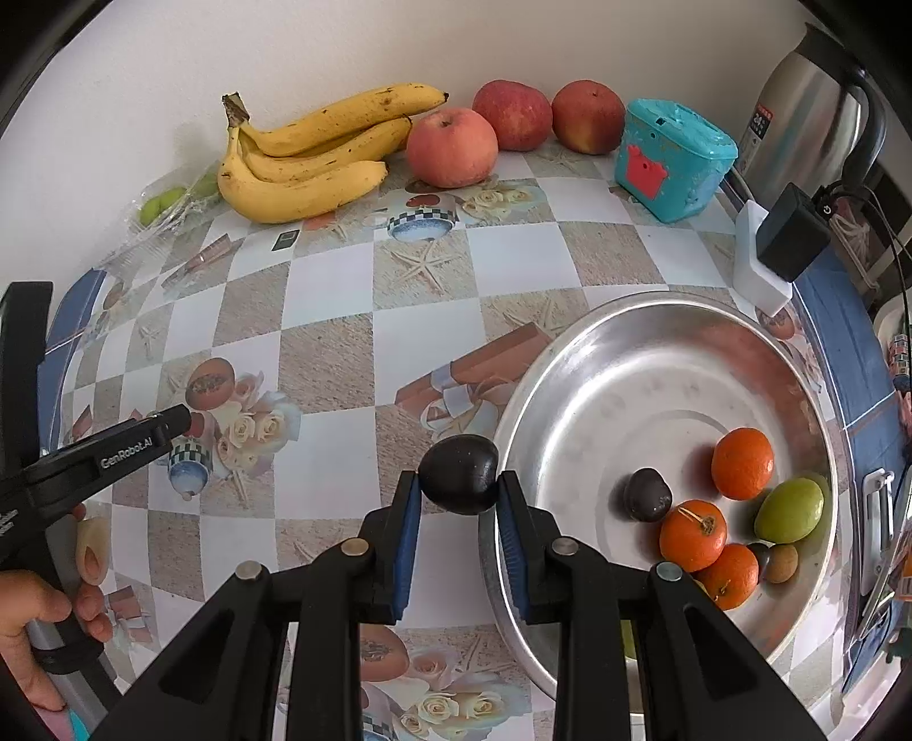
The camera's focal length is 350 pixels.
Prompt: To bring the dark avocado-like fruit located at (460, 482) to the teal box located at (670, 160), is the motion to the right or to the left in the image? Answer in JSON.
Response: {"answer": "right"}

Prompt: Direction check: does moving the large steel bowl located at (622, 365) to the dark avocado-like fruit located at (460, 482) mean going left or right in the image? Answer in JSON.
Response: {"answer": "left"}

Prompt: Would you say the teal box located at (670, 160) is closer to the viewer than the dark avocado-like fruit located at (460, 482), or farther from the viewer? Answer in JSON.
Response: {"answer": "farther"}

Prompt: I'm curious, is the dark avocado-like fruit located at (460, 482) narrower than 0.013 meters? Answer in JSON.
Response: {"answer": false}

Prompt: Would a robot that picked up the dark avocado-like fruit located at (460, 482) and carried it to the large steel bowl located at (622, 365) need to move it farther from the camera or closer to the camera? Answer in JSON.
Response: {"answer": "farther"}

